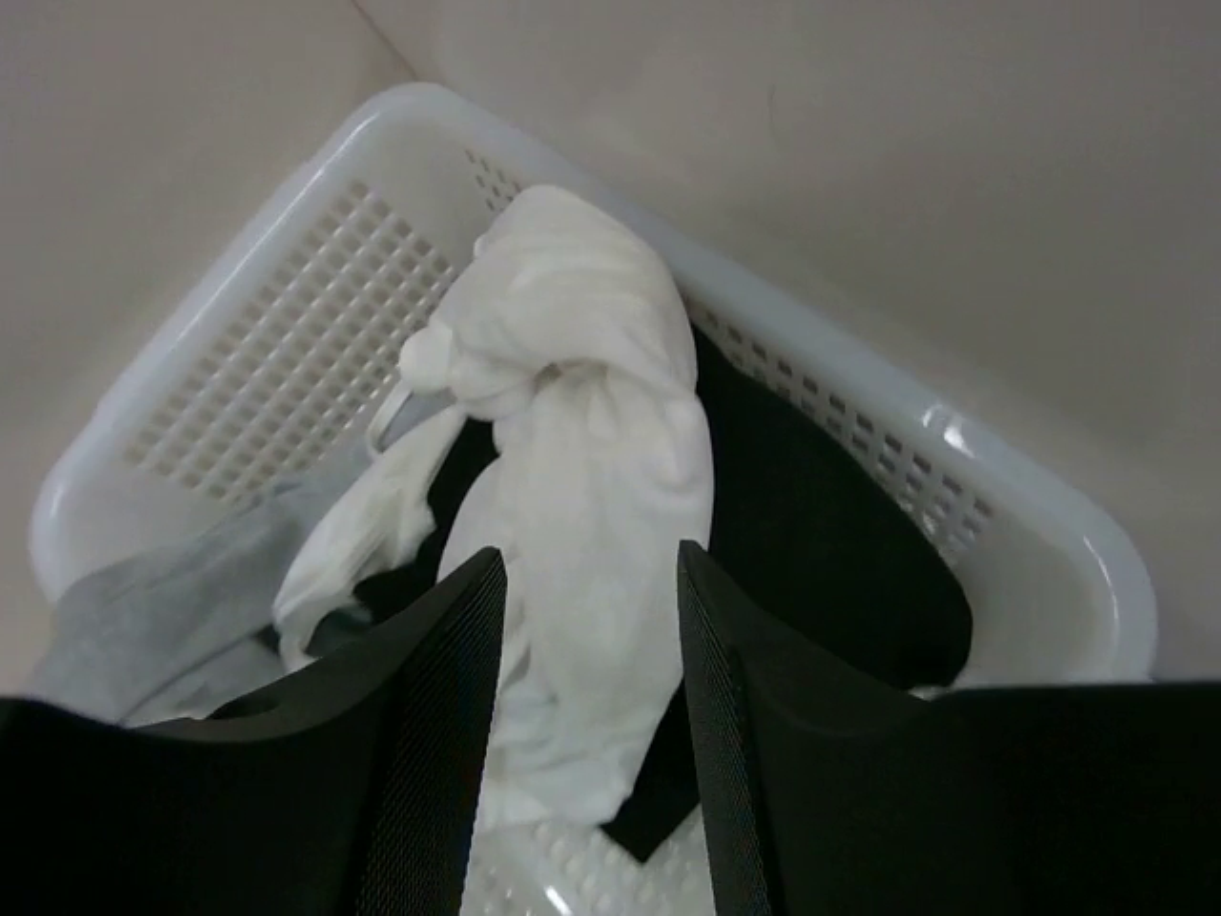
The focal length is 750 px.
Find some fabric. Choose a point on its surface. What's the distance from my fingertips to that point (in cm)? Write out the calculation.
Where the fingertips would meet: pixel (588, 562), depth ≈ 14.9 cm
Fabric: pixel (558, 342), depth ≈ 21.3 cm
Ahead = object depth - fingertip depth = 21.3 - 14.9 = 6.4 cm
Right of the fingertips ≈ -1.1 cm
Down from the fingertips ≈ -5.4 cm
Distance = √(ahead² + right² + down²) = √(6.4² + (-1.1)² + (-5.4)²) = 8.4 cm
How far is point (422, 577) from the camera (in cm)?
28.2
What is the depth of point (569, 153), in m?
0.27
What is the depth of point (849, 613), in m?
0.22
